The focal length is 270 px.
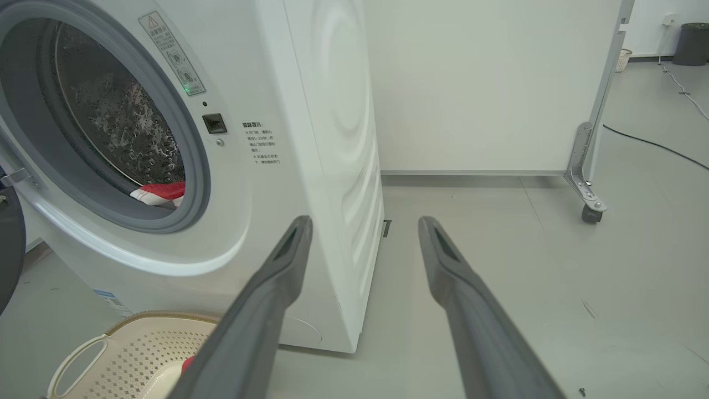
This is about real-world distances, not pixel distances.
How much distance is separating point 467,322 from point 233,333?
0.187 ft

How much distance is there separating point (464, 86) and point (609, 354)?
0.696 meters

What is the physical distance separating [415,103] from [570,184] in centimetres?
54.3

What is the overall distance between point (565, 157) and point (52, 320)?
1552 millimetres

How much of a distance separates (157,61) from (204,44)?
73 millimetres

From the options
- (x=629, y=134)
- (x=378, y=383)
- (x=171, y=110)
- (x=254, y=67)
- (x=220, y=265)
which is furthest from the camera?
(x=629, y=134)

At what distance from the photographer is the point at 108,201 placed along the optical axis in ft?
1.482

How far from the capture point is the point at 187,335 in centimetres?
52.2

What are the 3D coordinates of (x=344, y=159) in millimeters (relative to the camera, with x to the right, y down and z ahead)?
(-10, -95, 436)

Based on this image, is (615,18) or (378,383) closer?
(378,383)

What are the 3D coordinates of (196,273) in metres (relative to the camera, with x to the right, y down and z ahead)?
(-0.251, 0.090, 0.444)

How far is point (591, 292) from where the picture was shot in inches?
22.25

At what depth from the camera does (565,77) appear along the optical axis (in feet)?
2.246

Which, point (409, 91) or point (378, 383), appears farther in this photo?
point (409, 91)

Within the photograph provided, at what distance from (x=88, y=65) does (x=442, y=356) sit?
0.803 m

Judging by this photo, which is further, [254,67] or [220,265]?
[220,265]

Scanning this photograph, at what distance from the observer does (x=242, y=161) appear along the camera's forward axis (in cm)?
30.1

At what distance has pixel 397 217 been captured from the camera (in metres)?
0.879

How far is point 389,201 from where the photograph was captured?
37.54 inches

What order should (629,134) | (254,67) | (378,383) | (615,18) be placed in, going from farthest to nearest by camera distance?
(629,134) > (615,18) > (378,383) > (254,67)

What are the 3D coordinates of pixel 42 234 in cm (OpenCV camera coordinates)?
(-57.9, 3.0, 49.0)

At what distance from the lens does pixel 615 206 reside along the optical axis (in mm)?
766

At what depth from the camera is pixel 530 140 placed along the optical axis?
0.794 m
